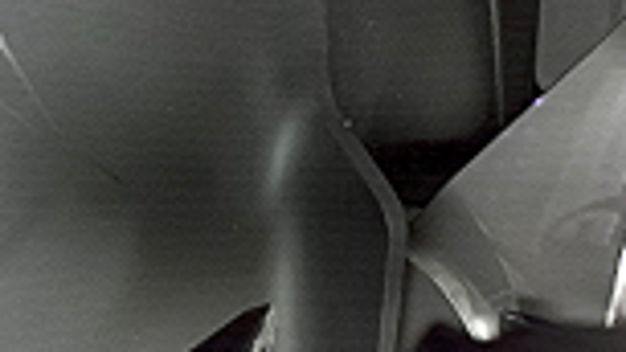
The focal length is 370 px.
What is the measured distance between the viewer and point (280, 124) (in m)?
0.163

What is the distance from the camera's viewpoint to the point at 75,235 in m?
0.124

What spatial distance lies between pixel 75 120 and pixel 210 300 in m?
0.086

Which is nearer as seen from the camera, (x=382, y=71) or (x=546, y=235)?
(x=546, y=235)

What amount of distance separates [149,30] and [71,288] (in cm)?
9.3

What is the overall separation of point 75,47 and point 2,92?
0.98 inches

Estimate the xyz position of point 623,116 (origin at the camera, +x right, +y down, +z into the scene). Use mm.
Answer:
(99, -19, 116)

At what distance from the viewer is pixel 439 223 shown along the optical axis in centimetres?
15.3

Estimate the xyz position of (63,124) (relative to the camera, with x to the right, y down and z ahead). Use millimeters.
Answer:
(-81, -17, 119)

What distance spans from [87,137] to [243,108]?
5.8cm

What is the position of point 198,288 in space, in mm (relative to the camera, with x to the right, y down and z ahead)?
(-47, 47, 151)

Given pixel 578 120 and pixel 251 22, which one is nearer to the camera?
pixel 578 120

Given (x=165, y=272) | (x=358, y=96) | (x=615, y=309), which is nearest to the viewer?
(x=615, y=309)

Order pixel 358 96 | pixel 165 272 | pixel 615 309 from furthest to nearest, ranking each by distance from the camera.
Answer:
pixel 358 96 > pixel 165 272 > pixel 615 309

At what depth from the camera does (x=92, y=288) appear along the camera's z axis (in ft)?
0.420

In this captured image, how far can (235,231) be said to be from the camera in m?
0.158

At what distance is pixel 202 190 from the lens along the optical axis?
0.148m

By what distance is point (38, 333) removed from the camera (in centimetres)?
12.0

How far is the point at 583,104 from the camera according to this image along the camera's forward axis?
0.122 meters

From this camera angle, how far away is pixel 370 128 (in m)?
0.231

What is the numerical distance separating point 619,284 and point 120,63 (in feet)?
0.593

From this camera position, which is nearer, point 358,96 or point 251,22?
point 251,22

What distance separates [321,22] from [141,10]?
7.7cm
